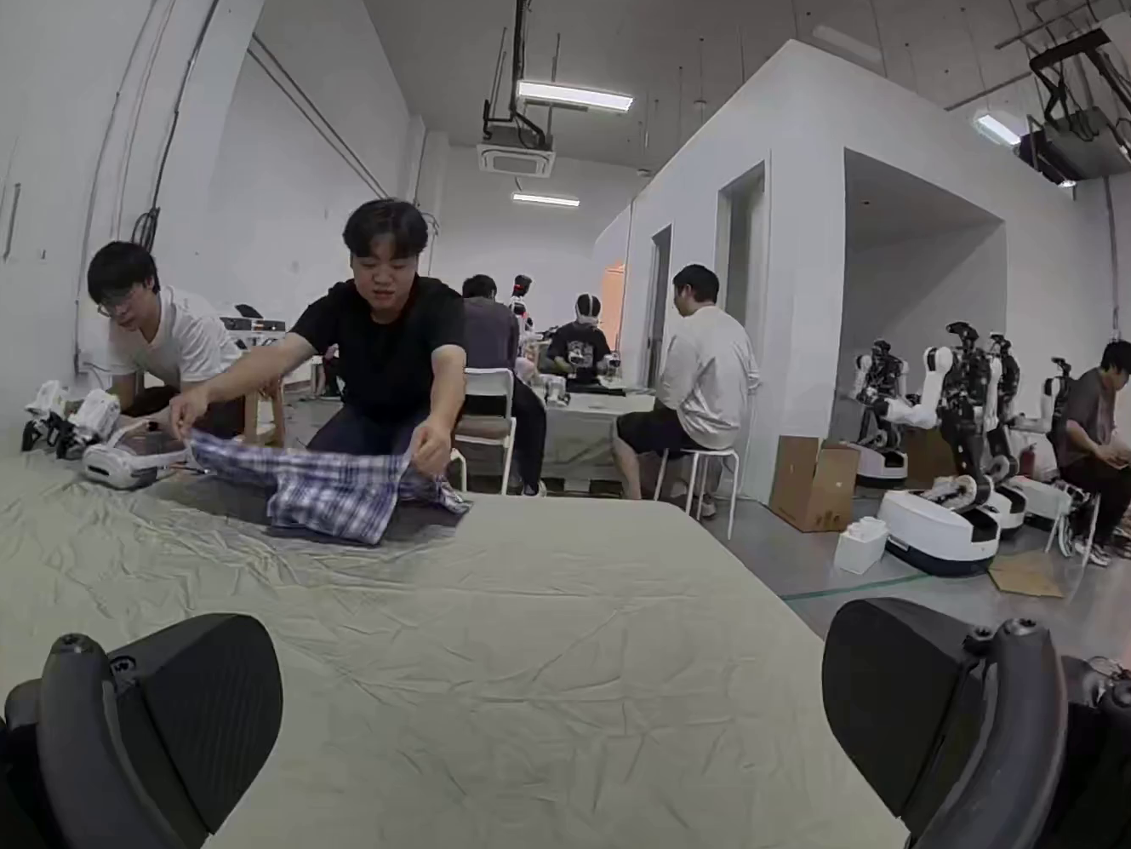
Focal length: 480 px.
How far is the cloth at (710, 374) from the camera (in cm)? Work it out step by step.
Actual size ≈ 56.8 cm
Opposite edges: (689, 434), (731, 316)
Apparent size = √((731 − 689)² + (434 − 316)²) = 125 px
Distance = focal length × actual size / apparent size = 480 × 56.8 / 125 = 218.1 cm
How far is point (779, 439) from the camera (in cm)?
266.2
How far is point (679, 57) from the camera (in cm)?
611.4
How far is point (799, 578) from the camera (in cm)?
173.7
